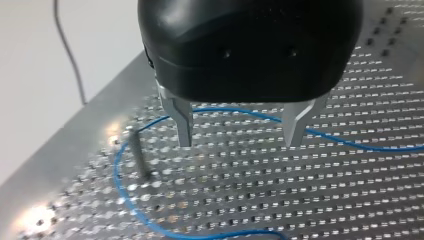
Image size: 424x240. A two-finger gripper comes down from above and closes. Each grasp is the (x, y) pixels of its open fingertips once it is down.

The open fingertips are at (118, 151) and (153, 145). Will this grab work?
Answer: Yes

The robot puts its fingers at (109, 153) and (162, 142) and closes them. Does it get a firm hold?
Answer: Yes

